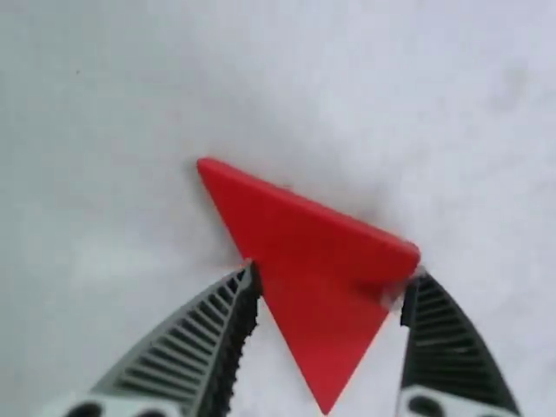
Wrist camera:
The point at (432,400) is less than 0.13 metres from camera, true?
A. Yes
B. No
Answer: A
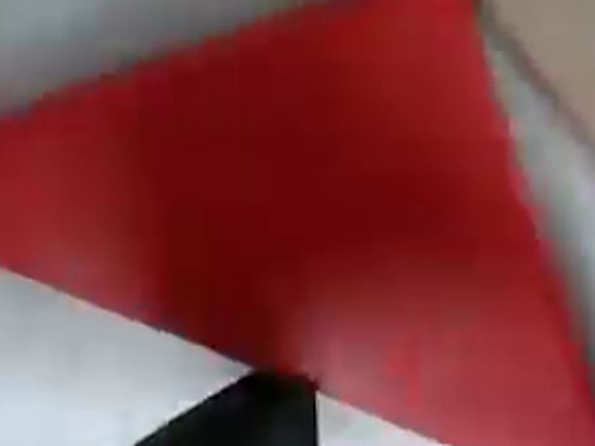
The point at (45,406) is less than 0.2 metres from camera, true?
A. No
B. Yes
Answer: B
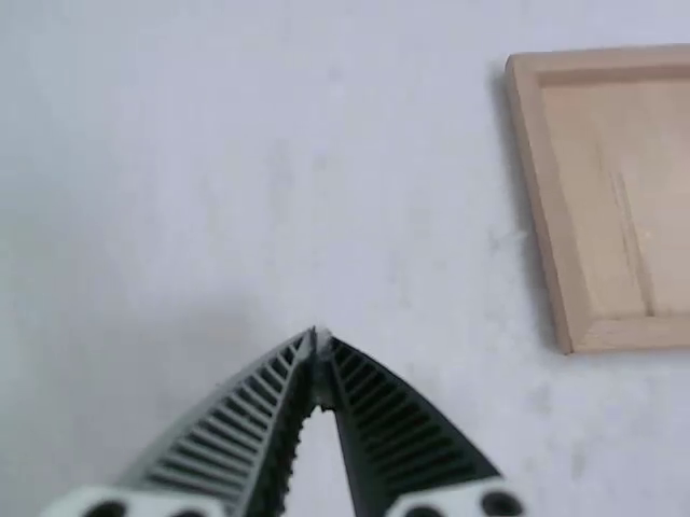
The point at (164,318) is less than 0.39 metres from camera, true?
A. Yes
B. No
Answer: A
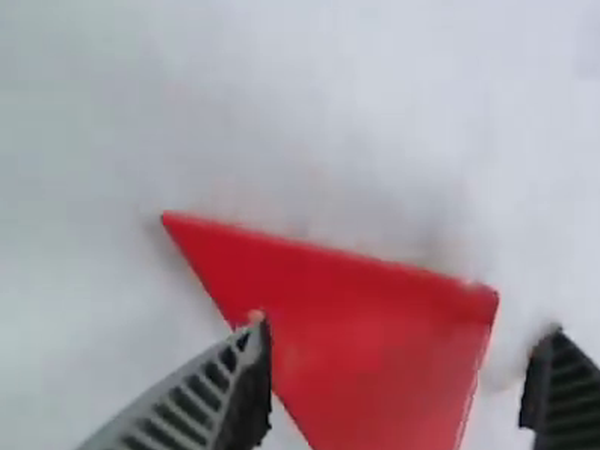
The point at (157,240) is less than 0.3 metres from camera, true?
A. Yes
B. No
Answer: A
